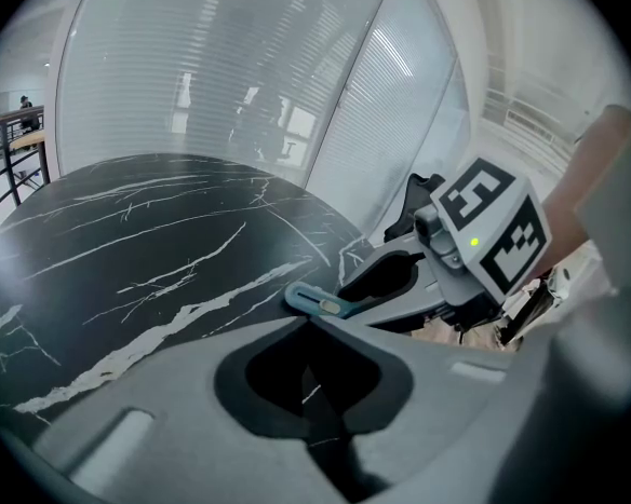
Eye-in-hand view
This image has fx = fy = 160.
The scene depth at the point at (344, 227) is 43.2 centimeters.
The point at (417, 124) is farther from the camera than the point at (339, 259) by 69.4 centimeters.
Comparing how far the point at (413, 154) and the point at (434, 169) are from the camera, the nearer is the point at (413, 154).
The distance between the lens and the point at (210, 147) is 47.2 centimeters.
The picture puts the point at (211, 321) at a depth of 13.5 centimeters.
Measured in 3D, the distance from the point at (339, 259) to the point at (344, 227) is 15.5 centimeters.
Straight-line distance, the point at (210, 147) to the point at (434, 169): 248.4 centimeters.
